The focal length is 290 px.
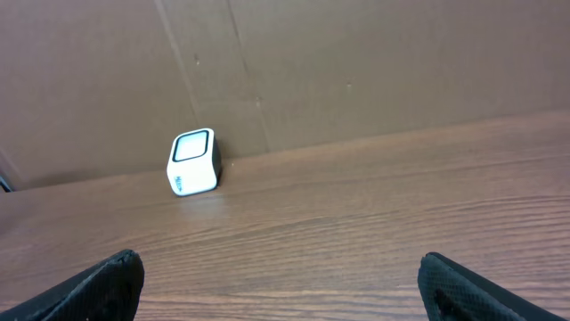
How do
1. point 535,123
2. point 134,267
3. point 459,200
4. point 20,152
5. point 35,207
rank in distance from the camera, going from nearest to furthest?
point 134,267 < point 459,200 < point 535,123 < point 35,207 < point 20,152

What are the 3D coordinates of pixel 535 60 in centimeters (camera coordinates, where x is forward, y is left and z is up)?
(49.3, -43.6, 17.1)

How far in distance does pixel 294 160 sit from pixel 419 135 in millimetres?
247

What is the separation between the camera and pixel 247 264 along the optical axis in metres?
0.356

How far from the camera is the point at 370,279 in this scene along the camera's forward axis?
29.5 centimetres

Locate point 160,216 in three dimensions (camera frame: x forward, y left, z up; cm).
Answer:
(50.9, 21.5, -10.1)

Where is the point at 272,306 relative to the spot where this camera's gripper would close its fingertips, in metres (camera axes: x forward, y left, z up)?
(0.199, 0.010, -0.115)

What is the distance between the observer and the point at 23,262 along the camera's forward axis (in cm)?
47.9

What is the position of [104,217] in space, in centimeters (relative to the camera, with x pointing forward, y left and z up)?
(55.6, 34.5, -11.2)

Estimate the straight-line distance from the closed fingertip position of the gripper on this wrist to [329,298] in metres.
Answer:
0.224

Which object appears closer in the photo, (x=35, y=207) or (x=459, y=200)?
(x=459, y=200)

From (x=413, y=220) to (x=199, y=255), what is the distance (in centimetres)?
28.1

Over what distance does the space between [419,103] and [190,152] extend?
0.454 metres

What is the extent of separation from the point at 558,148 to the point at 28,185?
1227 millimetres

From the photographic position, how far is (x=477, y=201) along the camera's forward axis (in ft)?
1.176

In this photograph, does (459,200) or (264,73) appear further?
(264,73)

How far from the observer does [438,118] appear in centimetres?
56.4

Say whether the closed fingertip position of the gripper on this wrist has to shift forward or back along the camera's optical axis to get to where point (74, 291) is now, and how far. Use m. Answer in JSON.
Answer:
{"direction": "back", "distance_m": 0.029}

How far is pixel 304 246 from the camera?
36.0cm

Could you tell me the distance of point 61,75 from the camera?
0.655 m

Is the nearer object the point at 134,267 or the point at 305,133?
the point at 134,267

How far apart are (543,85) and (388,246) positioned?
451 mm

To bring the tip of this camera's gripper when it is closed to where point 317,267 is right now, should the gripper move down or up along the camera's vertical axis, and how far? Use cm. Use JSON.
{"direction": "down", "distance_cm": 8.7}

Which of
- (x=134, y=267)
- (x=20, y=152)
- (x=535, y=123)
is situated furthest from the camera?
(x=20, y=152)

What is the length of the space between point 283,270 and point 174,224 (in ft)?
0.764

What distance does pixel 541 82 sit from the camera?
0.507 metres

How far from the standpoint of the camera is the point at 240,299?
0.312 metres
